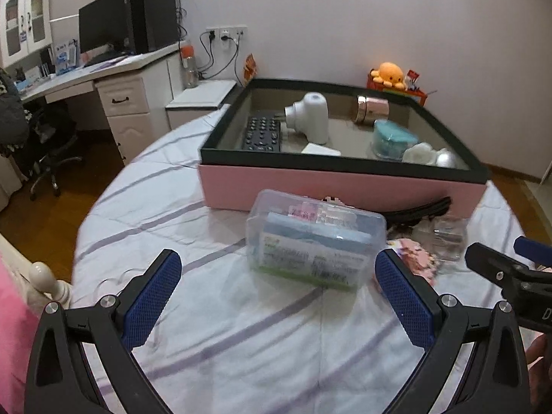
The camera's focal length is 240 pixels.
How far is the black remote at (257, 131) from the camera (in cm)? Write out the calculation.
Actual size ≈ 4.2 cm
Edge pixels: (245, 131), (280, 132)
Size in the image = √((280 − 245)² + (132 − 131)²) = 35 px
Depth = focal length × actual size / size in the image = 240 × 4.2 / 35 = 28.8 cm
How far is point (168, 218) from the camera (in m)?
0.20
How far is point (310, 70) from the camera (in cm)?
127.6
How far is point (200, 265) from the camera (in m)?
0.17
